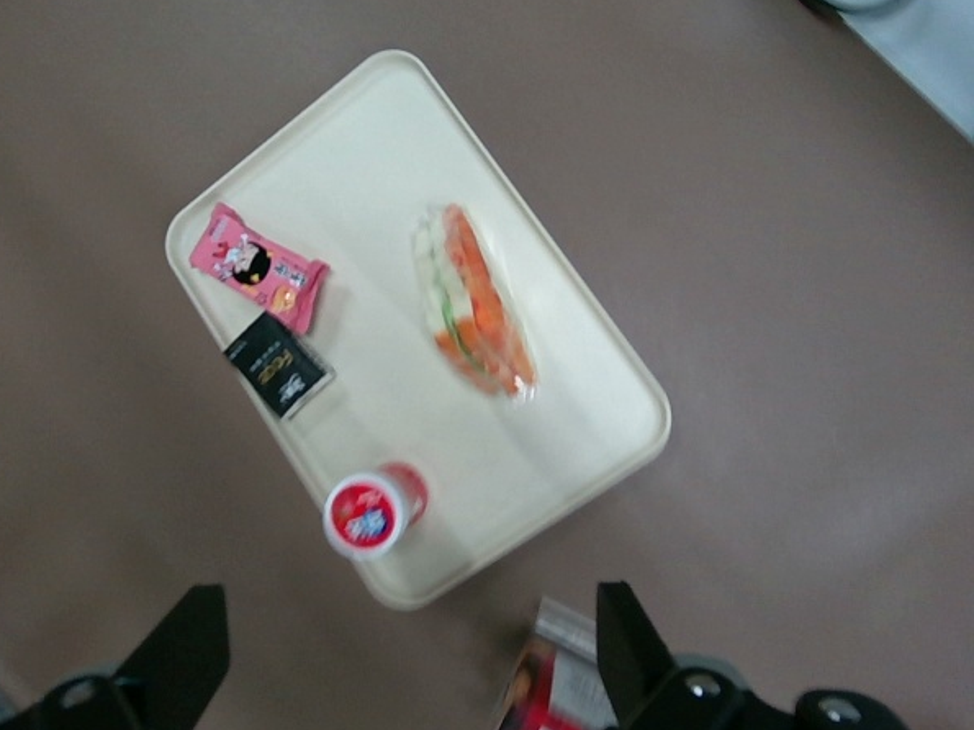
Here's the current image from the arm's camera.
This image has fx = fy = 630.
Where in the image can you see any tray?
column 581, row 364
